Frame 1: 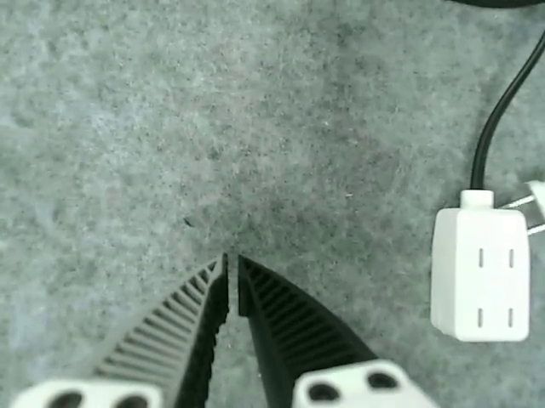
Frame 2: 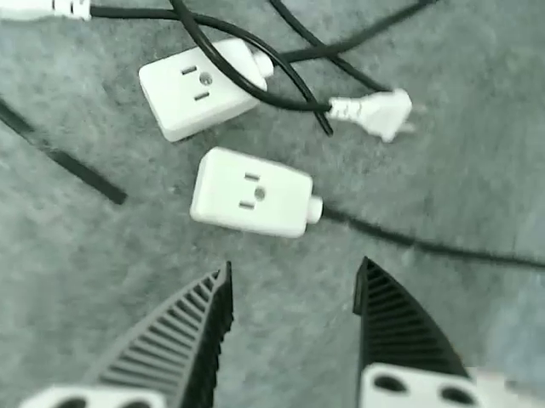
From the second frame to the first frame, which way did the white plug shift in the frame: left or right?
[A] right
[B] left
[A] right
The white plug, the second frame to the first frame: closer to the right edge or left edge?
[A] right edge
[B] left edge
[A] right edge
